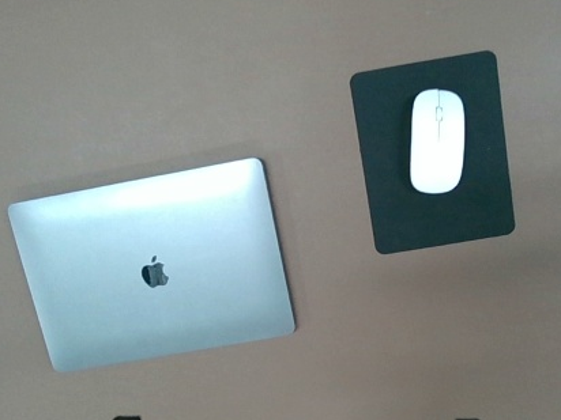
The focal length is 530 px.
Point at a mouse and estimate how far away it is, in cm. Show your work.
Position in the image: (437, 110)
Opposite edges: (435, 194), (439, 90)
Apparent size = √((439 - 435)² + (194 - 90)²) = 104 px
True size ≈ 11.2 cm
Distance = focal length × true size / apparent size = 530 × 11.2 / 104 = 57.1 cm
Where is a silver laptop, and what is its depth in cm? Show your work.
Position in the image: (155, 267)
Opposite edges: (32, 291), (278, 244)
Apparent size = √((278 - 32)² + (291 - 244)²) = 250 px
True size ≈ 30.2 cm
Distance = focal length × true size / apparent size = 530 × 30.2 / 250 = 64.0 cm
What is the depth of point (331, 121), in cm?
59.7
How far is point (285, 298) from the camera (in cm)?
62.5
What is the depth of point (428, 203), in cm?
61.2
